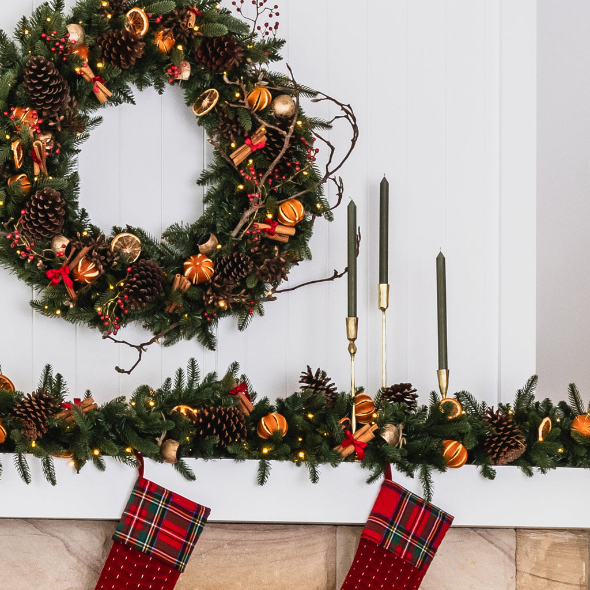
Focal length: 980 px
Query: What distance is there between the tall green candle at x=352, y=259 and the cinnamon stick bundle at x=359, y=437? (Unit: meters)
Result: 0.35
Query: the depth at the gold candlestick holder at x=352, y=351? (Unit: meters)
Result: 1.96
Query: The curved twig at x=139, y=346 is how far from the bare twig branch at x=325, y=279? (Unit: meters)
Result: 0.41
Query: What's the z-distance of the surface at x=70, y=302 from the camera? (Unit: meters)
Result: 1.96
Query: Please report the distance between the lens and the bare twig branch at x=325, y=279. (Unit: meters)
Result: 2.08
